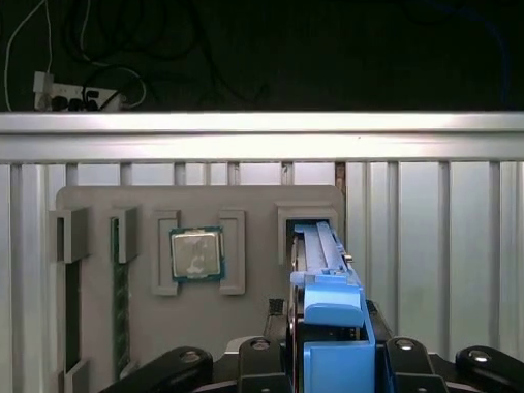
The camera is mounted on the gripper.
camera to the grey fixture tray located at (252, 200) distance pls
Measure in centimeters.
29.4 cm, roughly.

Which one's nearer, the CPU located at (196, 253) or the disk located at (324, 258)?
Closer: the disk

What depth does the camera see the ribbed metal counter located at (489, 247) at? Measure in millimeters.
312 mm or so.

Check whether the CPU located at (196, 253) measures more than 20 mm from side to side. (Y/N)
Y

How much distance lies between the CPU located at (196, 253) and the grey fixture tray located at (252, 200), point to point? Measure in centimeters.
About 5.3 cm.

